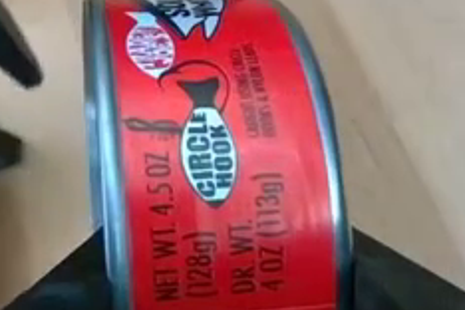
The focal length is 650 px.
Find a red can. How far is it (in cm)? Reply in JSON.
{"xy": [217, 227], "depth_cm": 8.1}
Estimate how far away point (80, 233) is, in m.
0.238
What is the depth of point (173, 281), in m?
0.080
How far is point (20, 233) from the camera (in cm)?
24.9
